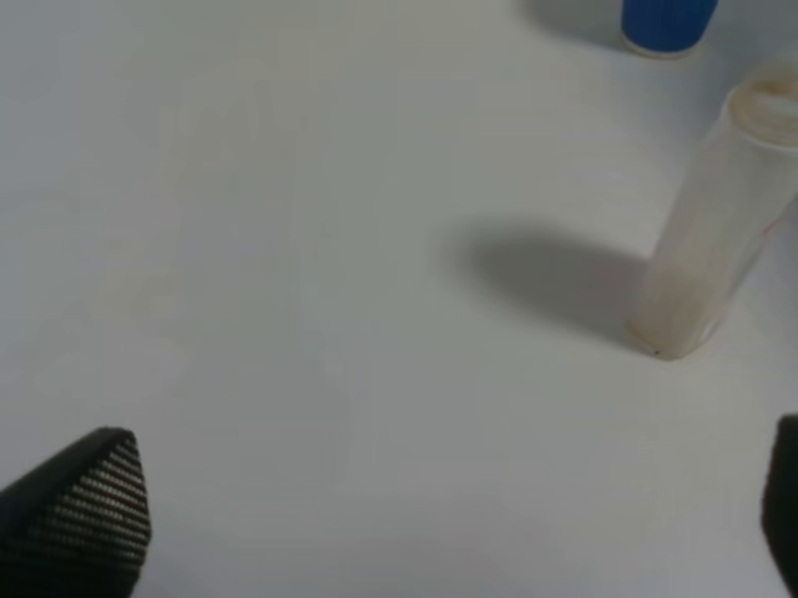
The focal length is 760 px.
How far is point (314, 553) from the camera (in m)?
0.32
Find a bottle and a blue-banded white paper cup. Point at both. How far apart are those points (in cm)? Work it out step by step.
Bottle: at (741, 183), depth ~ 28.9 cm
Blue-banded white paper cup: at (661, 28), depth ~ 50.2 cm
Gap across the image ~ 14.0 cm
Depth gap = 50.2 - 28.9 = 21.3 cm
Total distance = sqrt(gap across the image**2 + depth gap**2) = sqrt(14.0**2 + 21.3**2) = 25.5 cm
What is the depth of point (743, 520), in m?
0.33
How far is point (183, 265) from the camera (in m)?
0.43
